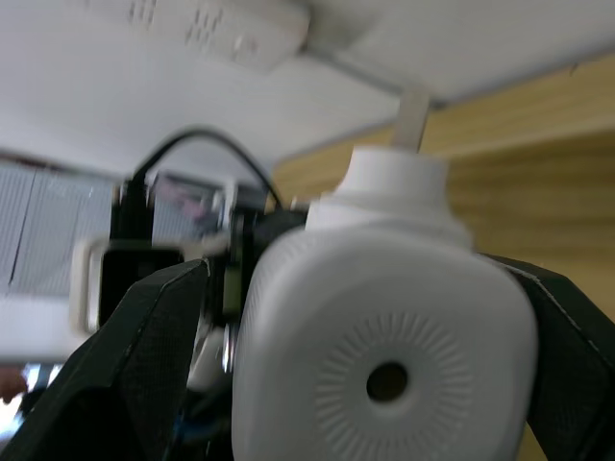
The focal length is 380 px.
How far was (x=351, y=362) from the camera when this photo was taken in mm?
72

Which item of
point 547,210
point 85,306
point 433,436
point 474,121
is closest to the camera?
point 433,436

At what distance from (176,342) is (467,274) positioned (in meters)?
0.060

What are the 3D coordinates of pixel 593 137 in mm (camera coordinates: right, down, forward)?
(186, -60, 239)

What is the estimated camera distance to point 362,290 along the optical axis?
0.069 m

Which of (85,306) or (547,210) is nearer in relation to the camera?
(85,306)

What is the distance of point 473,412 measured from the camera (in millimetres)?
69

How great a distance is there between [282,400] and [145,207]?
5.48 inches

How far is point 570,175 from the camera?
0.815ft

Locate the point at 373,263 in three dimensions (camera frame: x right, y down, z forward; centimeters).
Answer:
(1.2, 0.6, 6.7)

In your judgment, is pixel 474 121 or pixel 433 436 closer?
pixel 433 436

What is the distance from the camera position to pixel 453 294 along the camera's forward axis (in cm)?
6.8

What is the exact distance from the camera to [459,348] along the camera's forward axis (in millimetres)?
68

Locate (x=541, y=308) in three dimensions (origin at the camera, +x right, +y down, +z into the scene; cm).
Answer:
(4.6, 1.5, 7.2)

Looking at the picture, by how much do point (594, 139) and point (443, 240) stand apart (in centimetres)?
23.6

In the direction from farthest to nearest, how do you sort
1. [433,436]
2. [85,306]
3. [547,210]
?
[547,210]
[85,306]
[433,436]

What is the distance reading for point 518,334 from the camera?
0.227 ft

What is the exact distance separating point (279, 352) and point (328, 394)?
13 mm

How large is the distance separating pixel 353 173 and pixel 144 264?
0.413 feet

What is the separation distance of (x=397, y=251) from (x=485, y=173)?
276 millimetres

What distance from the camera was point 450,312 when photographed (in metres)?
0.067

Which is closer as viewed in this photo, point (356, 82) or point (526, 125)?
point (526, 125)

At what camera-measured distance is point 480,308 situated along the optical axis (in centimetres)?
6.8
